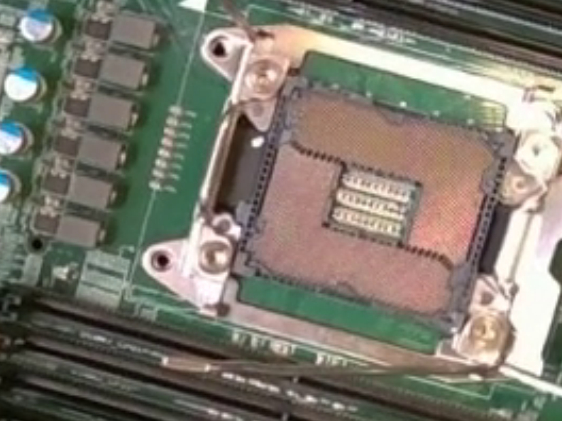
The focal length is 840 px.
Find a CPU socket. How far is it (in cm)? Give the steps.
Position in the image: (431, 217)
Edges: (211, 159), (552, 253)
Span in the image = sqrt((552 - 211)^2 + (253 - 159)^2) = 354 px
Real span: about 8.6 cm
Depth = focal length * real span / span in the image = 840 * 8.6 / 354 = 20.4 cm
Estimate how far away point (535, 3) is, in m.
0.205
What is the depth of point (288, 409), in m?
0.213
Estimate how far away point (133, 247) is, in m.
0.215
